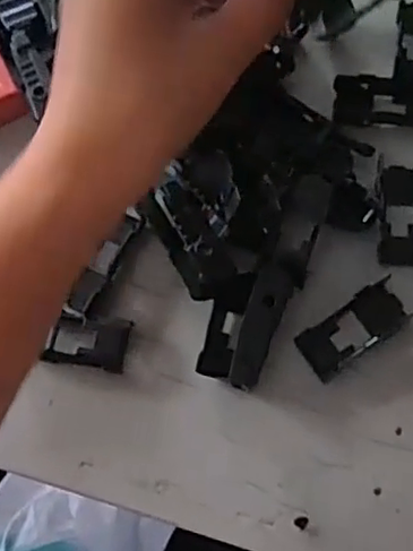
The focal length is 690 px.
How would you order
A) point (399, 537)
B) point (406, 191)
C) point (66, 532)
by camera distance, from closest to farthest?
point (399, 537) < point (406, 191) < point (66, 532)

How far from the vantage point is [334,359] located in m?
0.315

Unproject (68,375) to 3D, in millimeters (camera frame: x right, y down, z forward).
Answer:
(-62, 44, 322)

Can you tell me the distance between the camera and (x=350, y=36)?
14.13 inches

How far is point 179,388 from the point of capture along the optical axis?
1.041 ft

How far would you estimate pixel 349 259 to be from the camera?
1.052 feet

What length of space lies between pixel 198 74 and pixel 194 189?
105mm

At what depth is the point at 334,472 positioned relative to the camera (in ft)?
0.999

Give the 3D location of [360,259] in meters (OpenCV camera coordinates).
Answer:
(0.072, -0.008, 0.320)

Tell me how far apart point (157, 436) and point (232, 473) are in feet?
0.120

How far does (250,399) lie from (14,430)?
0.343 ft

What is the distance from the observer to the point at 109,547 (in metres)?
0.453

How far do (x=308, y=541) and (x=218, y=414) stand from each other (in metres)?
0.063

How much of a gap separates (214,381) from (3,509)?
8.78 inches

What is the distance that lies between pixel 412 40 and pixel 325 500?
0.237m

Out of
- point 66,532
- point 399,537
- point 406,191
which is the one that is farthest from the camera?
point 66,532

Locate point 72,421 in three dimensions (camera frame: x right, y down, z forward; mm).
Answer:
(-59, 64, 317)

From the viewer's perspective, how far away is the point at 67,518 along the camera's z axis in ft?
1.463

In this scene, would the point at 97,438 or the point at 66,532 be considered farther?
the point at 66,532

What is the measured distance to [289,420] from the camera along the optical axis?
311 mm

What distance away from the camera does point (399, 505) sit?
29.8 centimetres

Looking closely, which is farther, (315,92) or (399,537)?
(315,92)

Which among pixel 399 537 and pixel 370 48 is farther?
pixel 370 48
